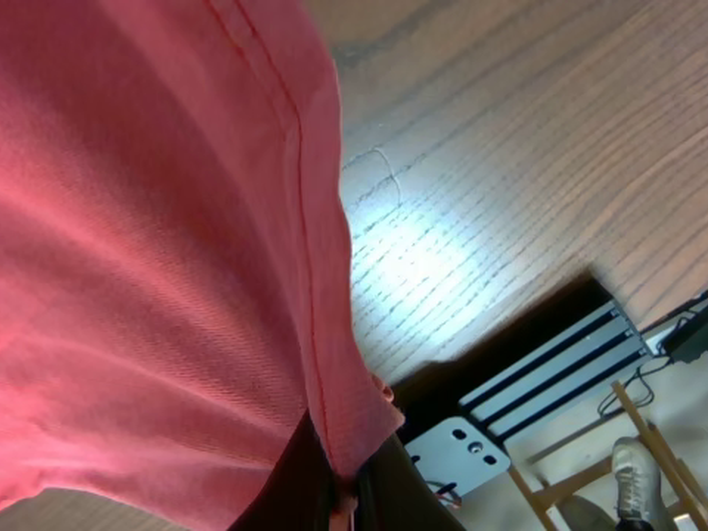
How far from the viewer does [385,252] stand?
0.792ft

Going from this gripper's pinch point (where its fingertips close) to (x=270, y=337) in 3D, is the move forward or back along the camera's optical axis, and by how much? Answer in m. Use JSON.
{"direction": "forward", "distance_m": 0.118}

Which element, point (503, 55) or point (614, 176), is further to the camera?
point (614, 176)

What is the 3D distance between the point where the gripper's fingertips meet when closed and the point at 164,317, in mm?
143

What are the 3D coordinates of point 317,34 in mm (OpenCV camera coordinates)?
(-14, -90, 186)

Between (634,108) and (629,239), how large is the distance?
71 mm

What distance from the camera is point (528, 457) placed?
1.575 meters

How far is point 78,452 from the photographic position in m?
0.252

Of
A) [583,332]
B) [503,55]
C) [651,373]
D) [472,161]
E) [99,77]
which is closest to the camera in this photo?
[99,77]

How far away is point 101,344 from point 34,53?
0.126 m

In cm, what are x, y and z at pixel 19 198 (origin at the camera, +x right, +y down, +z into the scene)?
(-13.8, -2.8, 19.2)

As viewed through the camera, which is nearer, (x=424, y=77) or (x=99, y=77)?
(x=99, y=77)

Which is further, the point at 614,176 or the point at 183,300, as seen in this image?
the point at 614,176

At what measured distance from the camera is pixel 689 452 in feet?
5.941

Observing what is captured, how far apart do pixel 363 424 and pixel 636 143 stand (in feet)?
0.710

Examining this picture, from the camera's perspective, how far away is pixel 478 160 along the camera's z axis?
0.730 ft

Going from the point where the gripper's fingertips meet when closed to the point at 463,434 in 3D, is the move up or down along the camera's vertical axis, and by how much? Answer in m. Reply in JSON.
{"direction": "down", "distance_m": 0.063}

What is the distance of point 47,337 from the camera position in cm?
22.2

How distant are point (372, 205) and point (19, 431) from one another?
218 mm

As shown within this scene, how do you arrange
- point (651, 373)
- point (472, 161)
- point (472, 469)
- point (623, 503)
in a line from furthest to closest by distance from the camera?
point (651, 373) → point (623, 503) → point (472, 469) → point (472, 161)

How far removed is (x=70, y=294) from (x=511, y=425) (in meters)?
0.252

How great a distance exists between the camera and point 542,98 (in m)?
0.211

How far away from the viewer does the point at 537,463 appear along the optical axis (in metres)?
1.590

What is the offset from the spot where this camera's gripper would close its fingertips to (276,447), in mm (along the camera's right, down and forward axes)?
(-35, 56, 142)

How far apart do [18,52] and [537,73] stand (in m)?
0.204

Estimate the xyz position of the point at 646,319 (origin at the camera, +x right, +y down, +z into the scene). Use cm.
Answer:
(17.5, 3.2, 28.9)

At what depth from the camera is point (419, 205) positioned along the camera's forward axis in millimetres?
231
